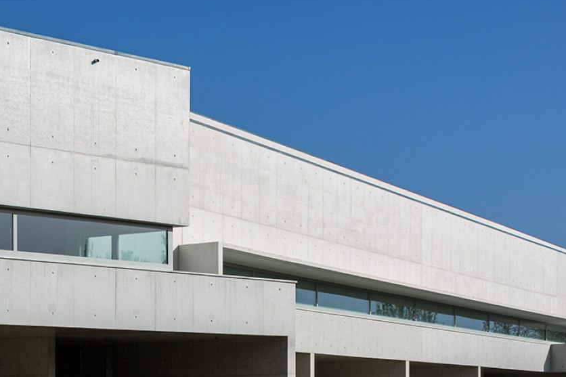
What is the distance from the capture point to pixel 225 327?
2763cm

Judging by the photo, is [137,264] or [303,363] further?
[303,363]

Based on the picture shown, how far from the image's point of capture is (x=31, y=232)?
2496 centimetres

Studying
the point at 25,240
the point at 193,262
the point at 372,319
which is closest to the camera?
the point at 25,240

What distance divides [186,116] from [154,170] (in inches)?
70.0

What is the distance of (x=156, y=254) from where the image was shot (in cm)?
2743

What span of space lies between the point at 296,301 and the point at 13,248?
13.1 m

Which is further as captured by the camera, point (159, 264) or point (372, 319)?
point (372, 319)

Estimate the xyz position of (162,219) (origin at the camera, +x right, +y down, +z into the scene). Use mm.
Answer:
(-2862, 740, 27327)

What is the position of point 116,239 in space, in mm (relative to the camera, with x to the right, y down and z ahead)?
(-3848, 1179, 26667)

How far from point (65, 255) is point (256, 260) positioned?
9.26 m

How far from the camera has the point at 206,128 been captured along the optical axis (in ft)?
106

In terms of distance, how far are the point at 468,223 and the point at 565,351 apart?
885 centimetres

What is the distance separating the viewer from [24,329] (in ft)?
83.7

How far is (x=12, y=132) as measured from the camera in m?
24.6

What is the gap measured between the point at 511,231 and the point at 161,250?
29839mm

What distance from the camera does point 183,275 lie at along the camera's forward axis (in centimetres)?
2694

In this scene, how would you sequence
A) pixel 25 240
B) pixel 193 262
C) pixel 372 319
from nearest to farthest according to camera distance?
pixel 25 240 → pixel 193 262 → pixel 372 319

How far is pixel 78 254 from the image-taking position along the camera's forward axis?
2572 centimetres

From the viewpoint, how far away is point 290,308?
28.7m

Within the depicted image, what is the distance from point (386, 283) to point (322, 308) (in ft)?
17.6

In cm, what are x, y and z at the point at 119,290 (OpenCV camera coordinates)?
(-365, 227, 2575)
